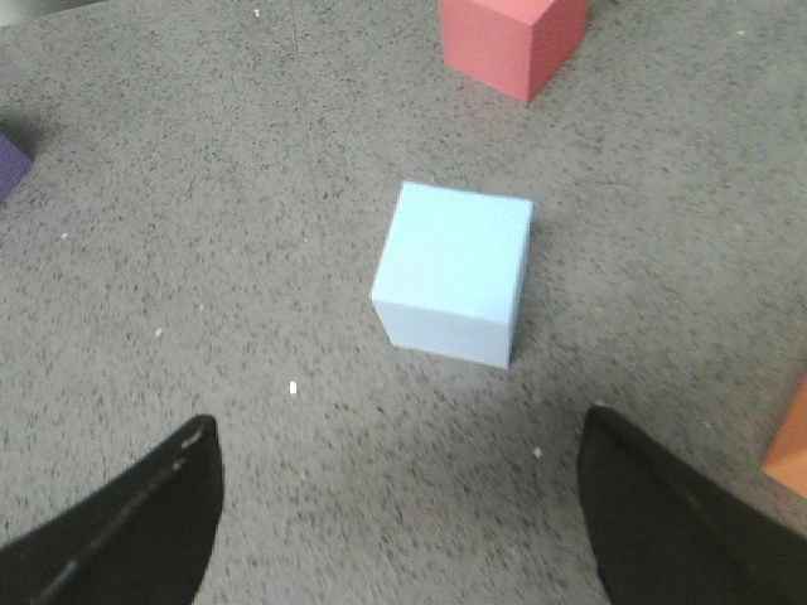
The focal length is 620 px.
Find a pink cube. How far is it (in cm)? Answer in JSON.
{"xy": [511, 44], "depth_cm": 33.7}
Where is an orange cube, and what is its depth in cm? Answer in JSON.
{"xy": [786, 460], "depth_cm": 24.8}
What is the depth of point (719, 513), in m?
0.079
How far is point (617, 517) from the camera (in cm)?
10.0
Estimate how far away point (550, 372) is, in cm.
30.2
